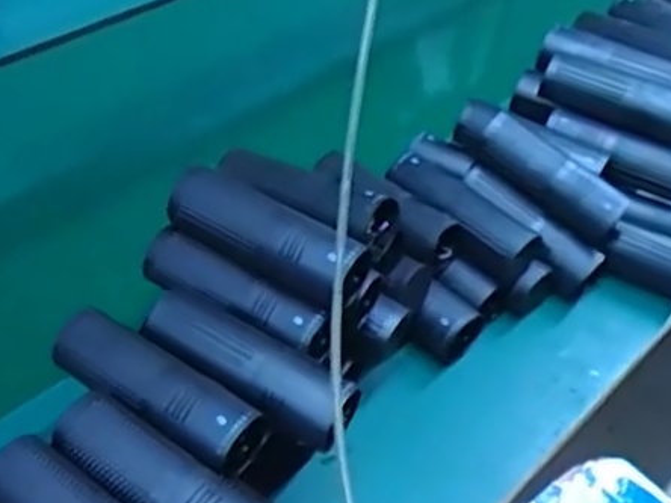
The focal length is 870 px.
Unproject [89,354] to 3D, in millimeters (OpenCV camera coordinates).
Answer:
(-175, 73, 602)

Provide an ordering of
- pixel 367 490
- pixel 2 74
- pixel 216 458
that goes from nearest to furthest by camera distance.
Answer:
1. pixel 216 458
2. pixel 367 490
3. pixel 2 74

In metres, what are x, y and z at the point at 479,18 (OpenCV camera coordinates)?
(0.352, -0.577, 2.252)

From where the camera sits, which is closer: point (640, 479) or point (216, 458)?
point (216, 458)

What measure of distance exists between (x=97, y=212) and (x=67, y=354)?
0.40 m

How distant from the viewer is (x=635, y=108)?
991 millimetres

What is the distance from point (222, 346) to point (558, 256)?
1.418 feet

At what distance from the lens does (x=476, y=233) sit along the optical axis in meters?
0.84

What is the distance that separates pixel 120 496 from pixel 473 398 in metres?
0.40

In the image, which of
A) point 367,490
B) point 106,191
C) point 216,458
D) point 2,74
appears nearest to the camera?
point 216,458

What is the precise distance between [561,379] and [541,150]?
9.35 inches

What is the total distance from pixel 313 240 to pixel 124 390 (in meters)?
0.18

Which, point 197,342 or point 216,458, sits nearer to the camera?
point 216,458

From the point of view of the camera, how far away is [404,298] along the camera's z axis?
2.568 feet

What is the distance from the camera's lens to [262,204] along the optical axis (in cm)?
65.8

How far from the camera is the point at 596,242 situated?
0.92 meters

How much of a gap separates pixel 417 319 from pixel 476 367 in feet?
0.29

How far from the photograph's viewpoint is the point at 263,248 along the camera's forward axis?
2.146 feet

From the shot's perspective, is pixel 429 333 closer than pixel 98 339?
No

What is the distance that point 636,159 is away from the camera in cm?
99.4

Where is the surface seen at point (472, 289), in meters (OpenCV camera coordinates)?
(0.132, 0.038, 0.875)

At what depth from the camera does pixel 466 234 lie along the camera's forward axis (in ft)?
2.85

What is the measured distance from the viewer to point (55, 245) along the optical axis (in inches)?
37.17
